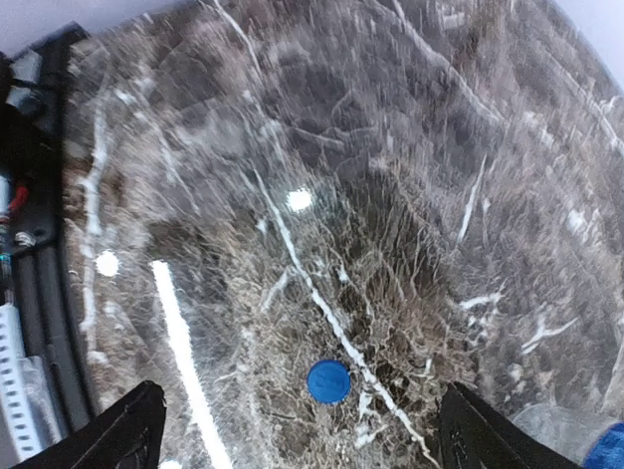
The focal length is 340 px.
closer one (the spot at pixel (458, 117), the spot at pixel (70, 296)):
the spot at pixel (70, 296)
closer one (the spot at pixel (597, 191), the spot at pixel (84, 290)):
the spot at pixel (84, 290)
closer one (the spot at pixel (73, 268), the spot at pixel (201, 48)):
the spot at pixel (73, 268)
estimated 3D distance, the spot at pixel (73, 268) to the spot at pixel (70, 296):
24 mm
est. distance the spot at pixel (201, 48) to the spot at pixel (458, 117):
262 mm
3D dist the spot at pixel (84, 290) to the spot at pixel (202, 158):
150 mm
